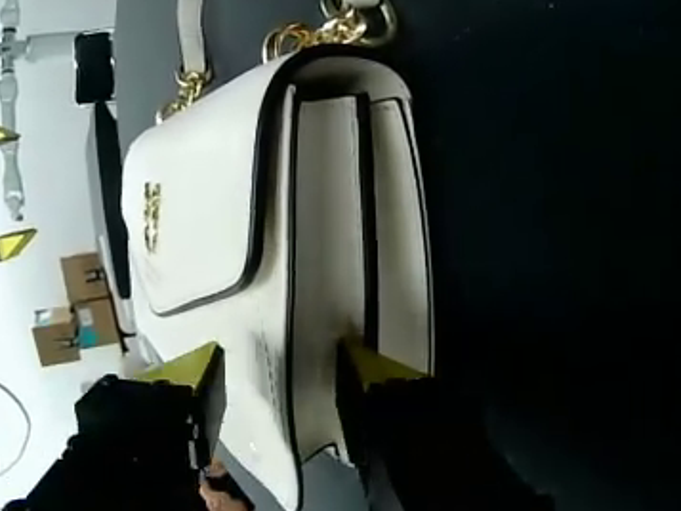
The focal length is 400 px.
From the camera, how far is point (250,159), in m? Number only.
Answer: 0.091
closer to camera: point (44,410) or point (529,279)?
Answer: point (529,279)
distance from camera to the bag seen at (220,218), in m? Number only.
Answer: 0.106
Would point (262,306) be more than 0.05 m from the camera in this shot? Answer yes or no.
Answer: yes
